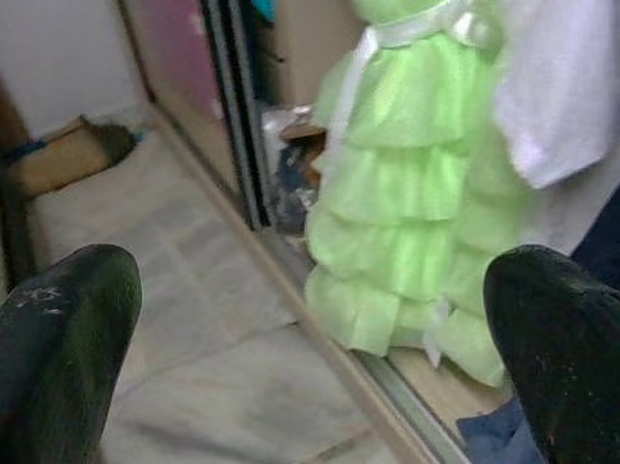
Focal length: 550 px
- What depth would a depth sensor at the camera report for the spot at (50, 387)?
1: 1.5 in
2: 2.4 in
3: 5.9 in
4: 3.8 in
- 2: 2.4 in
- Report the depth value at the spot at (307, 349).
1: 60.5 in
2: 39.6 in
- 2: 39.6 in
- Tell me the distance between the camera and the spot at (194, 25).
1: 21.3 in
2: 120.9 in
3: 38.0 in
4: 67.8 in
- 3: 38.0 in
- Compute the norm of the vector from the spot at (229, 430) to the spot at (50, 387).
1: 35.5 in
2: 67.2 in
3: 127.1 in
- 1: 35.5 in
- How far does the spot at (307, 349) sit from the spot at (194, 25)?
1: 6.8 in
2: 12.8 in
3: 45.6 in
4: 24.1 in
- 4: 24.1 in
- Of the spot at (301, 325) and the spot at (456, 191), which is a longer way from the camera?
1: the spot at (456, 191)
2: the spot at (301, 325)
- 2: the spot at (301, 325)
